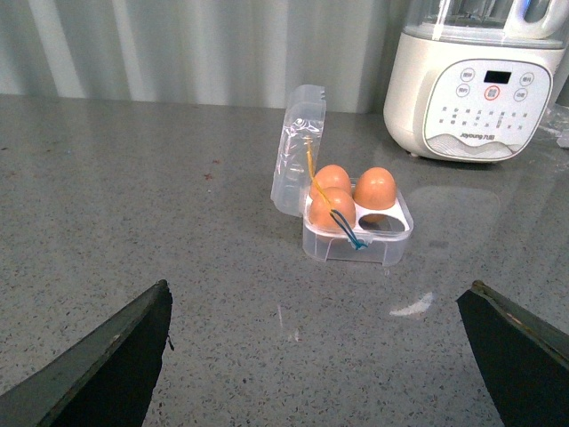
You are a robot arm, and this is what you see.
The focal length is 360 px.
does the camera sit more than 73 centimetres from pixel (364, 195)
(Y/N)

N.

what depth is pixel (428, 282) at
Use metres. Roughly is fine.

0.31 metres.

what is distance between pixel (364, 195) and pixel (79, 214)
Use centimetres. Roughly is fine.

30 centimetres.

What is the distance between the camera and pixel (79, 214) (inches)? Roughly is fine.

15 inches.

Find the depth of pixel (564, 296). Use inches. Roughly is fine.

12 inches.

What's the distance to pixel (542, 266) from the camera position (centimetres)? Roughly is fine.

34 centimetres.

